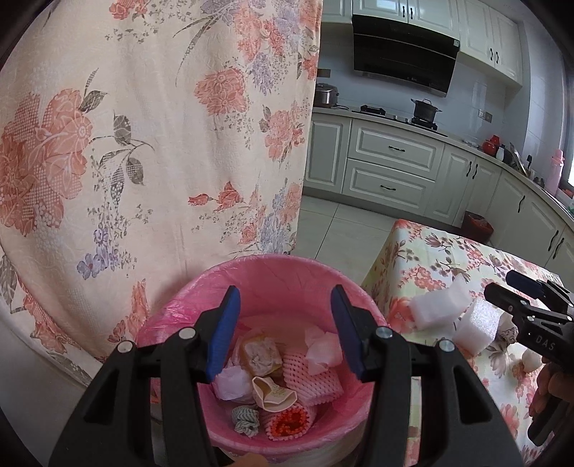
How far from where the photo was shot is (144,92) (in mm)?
148

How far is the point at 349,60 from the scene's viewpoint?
1535mm

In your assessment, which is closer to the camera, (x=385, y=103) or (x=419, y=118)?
(x=419, y=118)

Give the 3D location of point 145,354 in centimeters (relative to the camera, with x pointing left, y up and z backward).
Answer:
(5.6, -4.7, -6.6)

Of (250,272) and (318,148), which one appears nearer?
(250,272)

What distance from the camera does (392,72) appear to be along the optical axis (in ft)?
4.531

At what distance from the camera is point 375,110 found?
57.44 inches

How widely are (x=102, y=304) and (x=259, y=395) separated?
22.3 cm

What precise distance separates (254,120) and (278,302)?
0.295 metres

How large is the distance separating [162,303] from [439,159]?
1.811 m

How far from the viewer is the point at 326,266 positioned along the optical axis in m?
0.275

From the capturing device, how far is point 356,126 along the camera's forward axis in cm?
144.3

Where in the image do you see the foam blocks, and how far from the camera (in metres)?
(438, 305), 0.265 metres

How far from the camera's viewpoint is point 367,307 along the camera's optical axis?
0.740 ft

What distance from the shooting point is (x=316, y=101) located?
1545 millimetres

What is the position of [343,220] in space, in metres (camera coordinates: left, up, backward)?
(-0.444, 0.126, -1.651)

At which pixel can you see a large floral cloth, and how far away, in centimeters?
[143, 143], 17.3 centimeters

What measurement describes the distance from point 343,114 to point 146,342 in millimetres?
1709

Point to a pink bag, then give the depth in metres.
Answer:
(287, 273), 0.300 metres

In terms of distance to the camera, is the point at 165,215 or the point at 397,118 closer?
the point at 165,215
